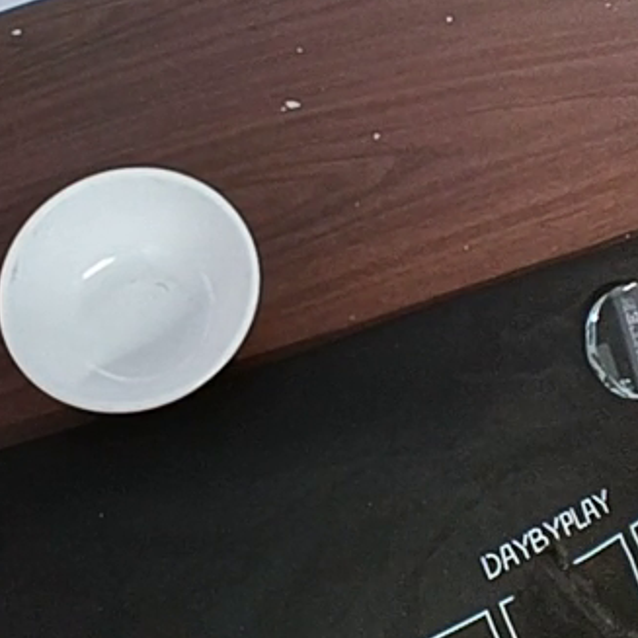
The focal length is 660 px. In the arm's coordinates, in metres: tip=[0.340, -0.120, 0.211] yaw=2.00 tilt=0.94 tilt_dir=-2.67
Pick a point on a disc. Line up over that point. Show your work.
Disc: pixel (633, 338)
Spot straight below the gripper: (278, 597)
Offset right in the picture ≈ 0.188 m
Offset up in the picture ≈ 0.113 m
Picture right, in the arm's axes = (cos(yaw), sin(yaw)) = (cos(2.00), sin(2.00)) = (-0.416, 0.909)
Picture up, in the arm's axes = (-sin(yaw), cos(yaw)) = (-0.909, -0.416)
Move = offset right × picture right + offset up × picture up = 0.188 × (-0.416, 0.909) + 0.113 × (-0.909, -0.416) = (-0.181, 0.124) m
Goal = tip + move = (0.340, -0.120) + (-0.181, 0.124) = (0.159, 0.004) m
Distance to move = √((-0.181)² + 0.124²) = 0.219 m
Lined up before moving (within 0.02 m)? 0.219 ≥ 0.02, so no
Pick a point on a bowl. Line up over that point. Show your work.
Bowl: pixel (127, 287)
Spot straight below the gripper: (278, 597)
Offset right in the picture ≈ -0.073 m
Offset up in the picture ≈ 0.147 m
Picture right, in the arm's axes = (cos(yaw), sin(yaw)) = (cos(2.00), sin(2.00)) = (-0.416, 0.909)
Picture up, in the arm's axes = (-sin(yaw), cos(yaw)) = (-0.909, -0.416)
Move = offset right × picture right + offset up × picture up = -0.073 × (-0.416, 0.909) + 0.147 × (-0.909, -0.416) = (-0.103, -0.128) m
Goal = tip + move = (0.340, -0.120) + (-0.103, -0.128) = (0.237, -0.248) m
Distance to move = √((-0.103)² + (-0.128)²) = 0.164 m
Lined up before moving (within 0.02 m)? 0.164 ≥ 0.02, so no
